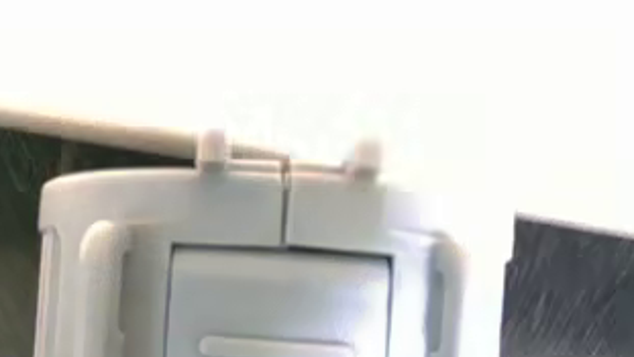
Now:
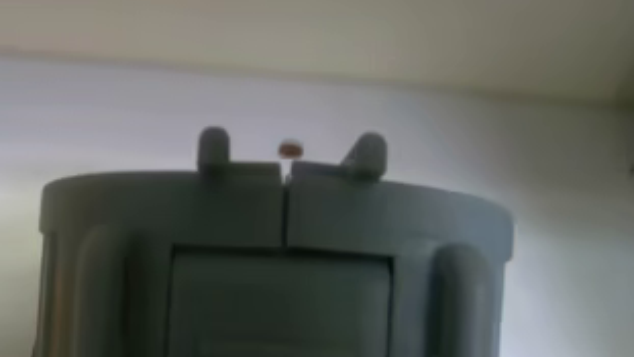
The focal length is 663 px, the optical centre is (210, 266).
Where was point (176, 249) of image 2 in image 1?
moved
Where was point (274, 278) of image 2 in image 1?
moved
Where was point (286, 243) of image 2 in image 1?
moved
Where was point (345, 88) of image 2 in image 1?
out of view
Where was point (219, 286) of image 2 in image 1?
moved
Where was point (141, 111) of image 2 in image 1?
out of view
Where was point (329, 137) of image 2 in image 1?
out of view
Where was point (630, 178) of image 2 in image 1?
out of view
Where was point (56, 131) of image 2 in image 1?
out of view
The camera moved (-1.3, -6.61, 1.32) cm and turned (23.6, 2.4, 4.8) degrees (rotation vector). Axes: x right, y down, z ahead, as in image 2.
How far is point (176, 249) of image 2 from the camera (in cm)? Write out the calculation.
Same point in image 1: it moved, so can't triangulate
Depth by eye ~ 6.5 cm
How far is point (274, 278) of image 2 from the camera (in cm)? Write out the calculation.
Same point in image 1: it moved, so can't triangulate
Depth by eye ~ 6.4 cm
